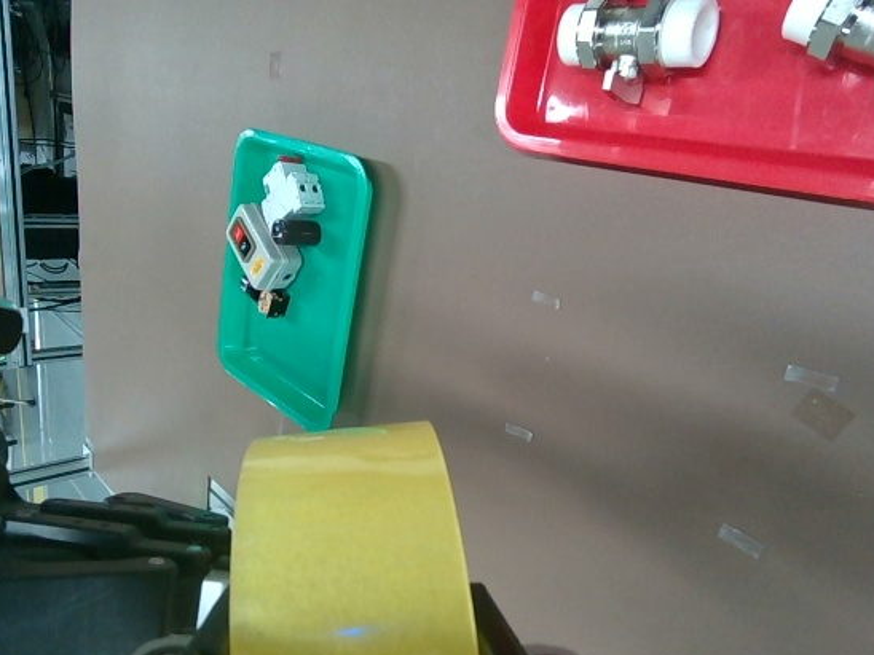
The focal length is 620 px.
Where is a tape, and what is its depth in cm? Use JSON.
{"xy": [356, 644], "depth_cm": 12.4}
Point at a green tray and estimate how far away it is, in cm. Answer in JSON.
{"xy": [287, 357], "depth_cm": 83.5}
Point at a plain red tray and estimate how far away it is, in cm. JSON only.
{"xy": [766, 118], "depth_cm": 40.4}
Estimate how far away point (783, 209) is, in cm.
40.8
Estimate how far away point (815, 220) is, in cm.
39.6
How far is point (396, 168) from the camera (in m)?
0.649
